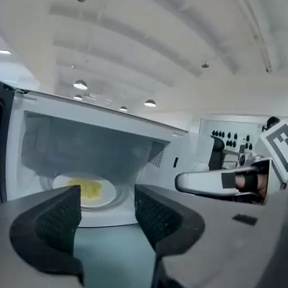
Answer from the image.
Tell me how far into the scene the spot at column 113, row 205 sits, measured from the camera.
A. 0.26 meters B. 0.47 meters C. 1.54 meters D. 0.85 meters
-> A. 0.26 meters
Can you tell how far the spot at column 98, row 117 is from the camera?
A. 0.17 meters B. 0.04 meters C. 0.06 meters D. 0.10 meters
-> A. 0.17 meters
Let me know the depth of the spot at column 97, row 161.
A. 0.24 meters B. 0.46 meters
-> B. 0.46 meters
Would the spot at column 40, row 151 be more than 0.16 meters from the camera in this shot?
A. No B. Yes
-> B. Yes
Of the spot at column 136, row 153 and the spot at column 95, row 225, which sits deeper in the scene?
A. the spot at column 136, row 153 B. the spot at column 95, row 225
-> A. the spot at column 136, row 153
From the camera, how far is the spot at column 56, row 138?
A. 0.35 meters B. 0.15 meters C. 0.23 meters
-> A. 0.35 meters
